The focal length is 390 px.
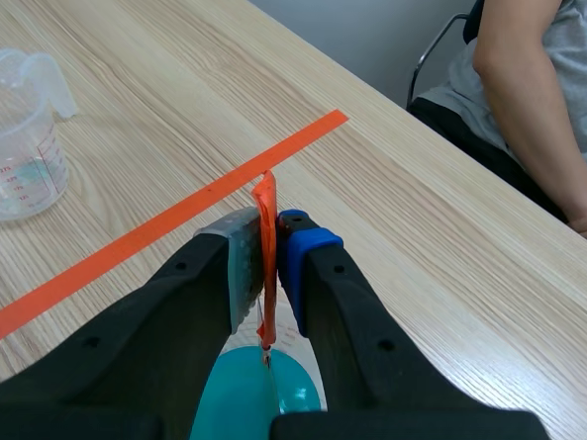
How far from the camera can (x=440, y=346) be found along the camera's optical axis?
290 mm

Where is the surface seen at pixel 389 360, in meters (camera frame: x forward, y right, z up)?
(0.062, 0.016, -0.023)

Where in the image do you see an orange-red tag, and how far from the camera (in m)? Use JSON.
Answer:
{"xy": [266, 204], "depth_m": 0.115}

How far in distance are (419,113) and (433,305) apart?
0.466 metres

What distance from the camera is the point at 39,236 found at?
0.307 m

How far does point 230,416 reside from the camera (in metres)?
0.229

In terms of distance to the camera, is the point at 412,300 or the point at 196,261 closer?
the point at 196,261

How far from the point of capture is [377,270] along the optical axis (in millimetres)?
321

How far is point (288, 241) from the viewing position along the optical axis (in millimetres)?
110

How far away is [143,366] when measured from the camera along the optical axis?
6.9 cm

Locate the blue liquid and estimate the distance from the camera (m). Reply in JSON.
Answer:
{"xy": [241, 404], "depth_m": 0.232}

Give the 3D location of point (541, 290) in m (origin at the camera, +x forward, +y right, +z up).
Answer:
(0.325, 0.215, -0.061)

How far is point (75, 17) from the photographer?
466mm

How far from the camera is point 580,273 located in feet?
1.109

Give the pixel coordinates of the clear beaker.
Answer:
(21, 137)

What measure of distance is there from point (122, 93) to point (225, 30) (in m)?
0.162

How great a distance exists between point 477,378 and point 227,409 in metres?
0.182

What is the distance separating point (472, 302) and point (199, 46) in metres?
0.405

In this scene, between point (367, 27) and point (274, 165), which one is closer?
point (274, 165)

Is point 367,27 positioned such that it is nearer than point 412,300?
No
